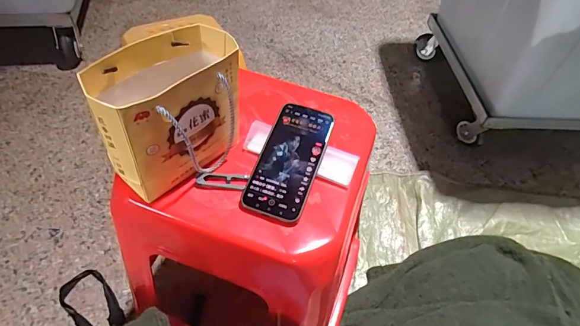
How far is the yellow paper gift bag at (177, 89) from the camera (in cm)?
44.3
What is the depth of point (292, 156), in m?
0.470
